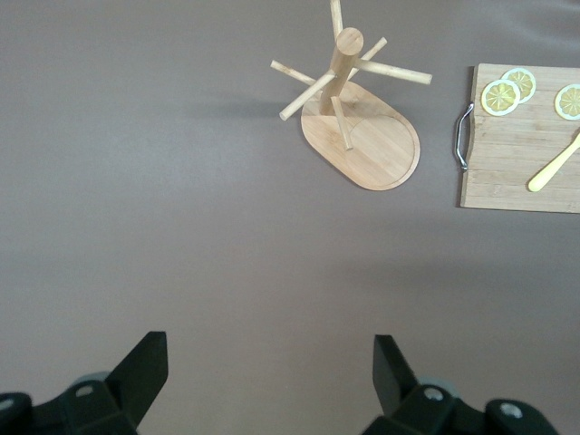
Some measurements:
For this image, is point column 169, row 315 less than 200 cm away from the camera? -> Yep
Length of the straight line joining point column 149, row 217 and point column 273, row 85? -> 31.7 cm
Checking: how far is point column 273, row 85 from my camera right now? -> 59.7 cm
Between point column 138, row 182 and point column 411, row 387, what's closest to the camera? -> Point column 411, row 387
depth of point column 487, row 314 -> 63.5 cm
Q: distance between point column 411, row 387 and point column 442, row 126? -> 57.5 cm
